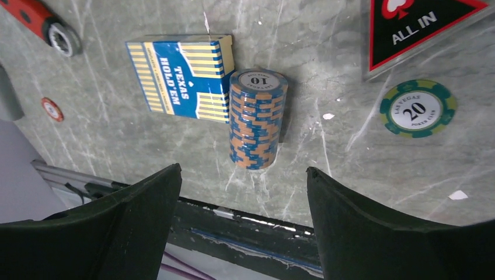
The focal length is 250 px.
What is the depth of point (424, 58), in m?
0.142
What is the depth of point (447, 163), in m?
0.168
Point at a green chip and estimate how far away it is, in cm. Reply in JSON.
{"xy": [418, 106], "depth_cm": 15.5}
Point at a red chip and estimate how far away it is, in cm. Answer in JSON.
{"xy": [50, 107], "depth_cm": 37.3}
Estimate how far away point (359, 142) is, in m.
0.188
